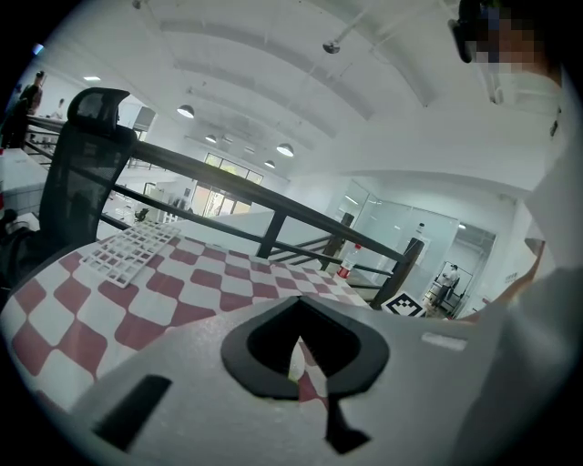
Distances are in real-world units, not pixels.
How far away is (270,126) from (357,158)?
3370 millimetres

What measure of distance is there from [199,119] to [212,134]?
0.858 metres

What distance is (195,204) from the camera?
5035 mm

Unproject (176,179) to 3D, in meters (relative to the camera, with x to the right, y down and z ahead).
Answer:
(-4.947, -2.190, 4.513)

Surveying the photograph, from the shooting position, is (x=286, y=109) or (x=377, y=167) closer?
(x=377, y=167)

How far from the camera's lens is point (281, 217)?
2.245ft

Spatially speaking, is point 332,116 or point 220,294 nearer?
point 220,294

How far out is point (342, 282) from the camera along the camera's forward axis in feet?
2.451

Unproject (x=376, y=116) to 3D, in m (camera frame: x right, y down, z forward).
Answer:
(1.977, -2.805, 2.437)

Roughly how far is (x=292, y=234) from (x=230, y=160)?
5233 mm

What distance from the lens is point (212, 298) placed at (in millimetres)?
300

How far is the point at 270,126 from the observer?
4.152 metres

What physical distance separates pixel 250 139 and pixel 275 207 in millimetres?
6019

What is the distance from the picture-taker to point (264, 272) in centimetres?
52.1

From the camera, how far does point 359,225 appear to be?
4359 millimetres

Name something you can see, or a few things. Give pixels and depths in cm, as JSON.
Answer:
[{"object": "cloth", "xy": [196, 287], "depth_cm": 30.1}]

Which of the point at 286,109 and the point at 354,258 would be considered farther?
the point at 286,109

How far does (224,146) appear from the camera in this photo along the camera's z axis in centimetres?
500.3
